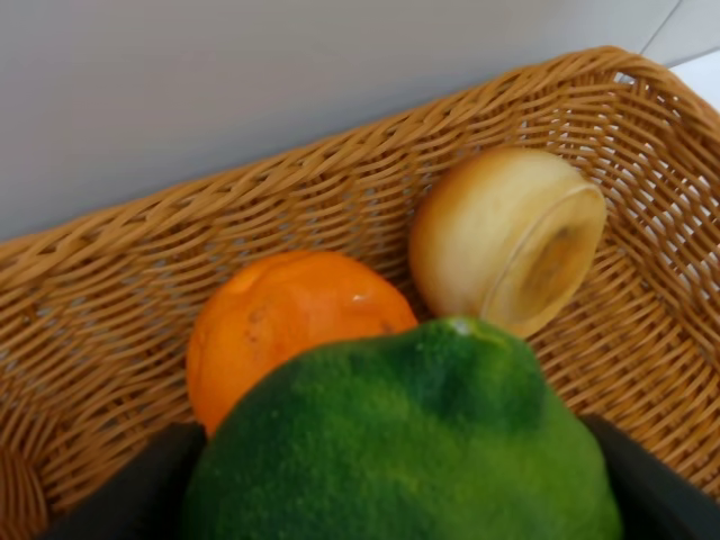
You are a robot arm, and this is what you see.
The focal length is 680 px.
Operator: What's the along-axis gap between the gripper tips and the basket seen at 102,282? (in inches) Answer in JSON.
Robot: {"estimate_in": 3.3}
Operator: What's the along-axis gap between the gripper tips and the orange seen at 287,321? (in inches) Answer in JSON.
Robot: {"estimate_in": 2.6}
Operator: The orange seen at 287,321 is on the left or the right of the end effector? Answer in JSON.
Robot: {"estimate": "left"}
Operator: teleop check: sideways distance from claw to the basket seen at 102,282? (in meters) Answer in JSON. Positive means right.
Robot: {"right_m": -0.080}
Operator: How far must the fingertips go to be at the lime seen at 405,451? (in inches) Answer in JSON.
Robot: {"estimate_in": 1.8}
